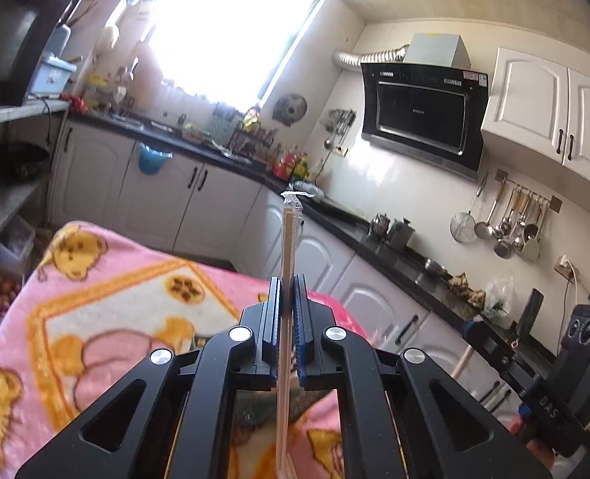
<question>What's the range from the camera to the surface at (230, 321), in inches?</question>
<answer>18.7 in</answer>
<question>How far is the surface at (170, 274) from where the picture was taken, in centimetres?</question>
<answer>50.7 cm</answer>
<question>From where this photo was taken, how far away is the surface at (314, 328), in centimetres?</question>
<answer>8.6 cm</answer>
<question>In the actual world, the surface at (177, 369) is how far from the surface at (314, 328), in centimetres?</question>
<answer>4.9 cm</answer>
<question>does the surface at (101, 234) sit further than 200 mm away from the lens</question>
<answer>yes</answer>
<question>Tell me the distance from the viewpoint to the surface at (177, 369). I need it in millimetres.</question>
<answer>67 mm</answer>
